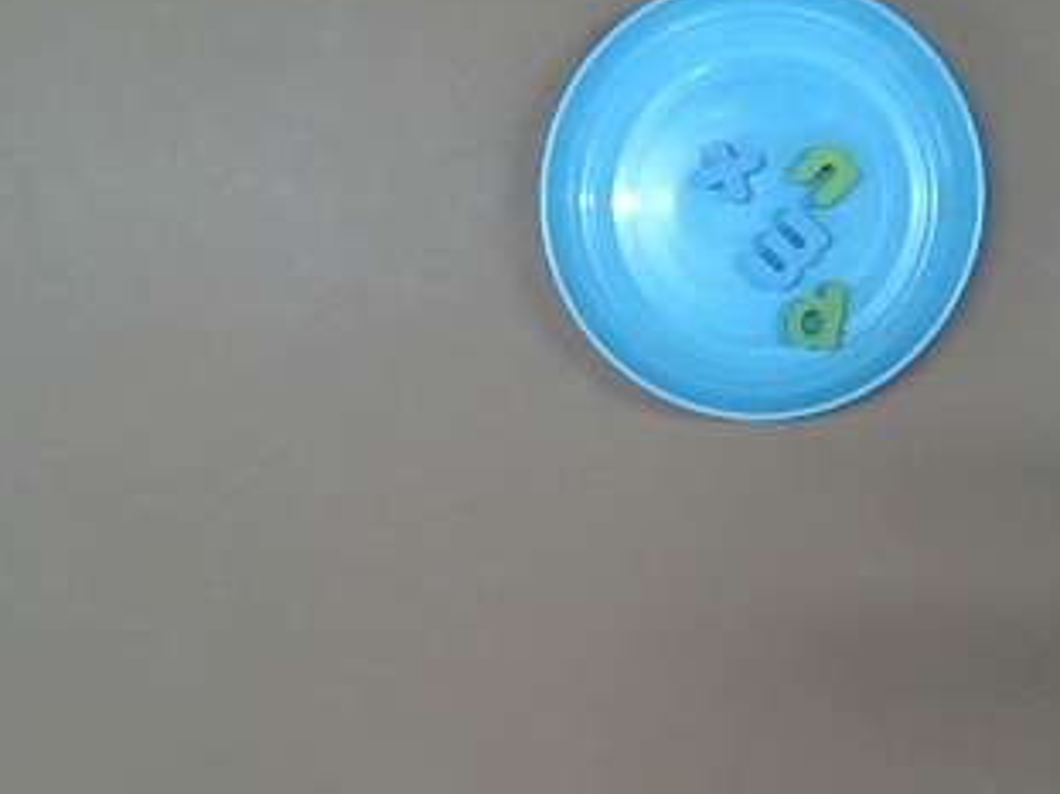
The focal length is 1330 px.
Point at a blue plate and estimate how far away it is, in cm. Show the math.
Location: (765, 151)
Edge pixels: (543, 195), (983, 195)
Apparent size = 983 - 543 = 440 px
Physical size: about 19.8 cm
Distance = focal length * physical size / apparent size = 1330 * 19.8 / 440 = 59.9 cm
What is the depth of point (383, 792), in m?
0.659
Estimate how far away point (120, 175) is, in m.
0.627
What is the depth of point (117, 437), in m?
0.642
